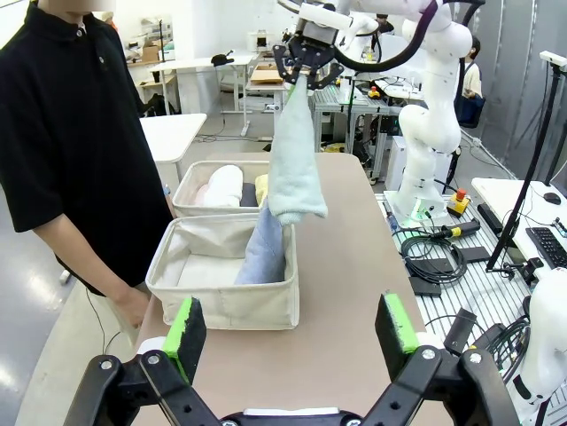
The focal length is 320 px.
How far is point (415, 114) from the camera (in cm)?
96.1
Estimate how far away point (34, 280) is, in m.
1.741
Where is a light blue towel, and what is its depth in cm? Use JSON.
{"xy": [264, 262], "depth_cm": 61.1}
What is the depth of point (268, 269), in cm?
61.3
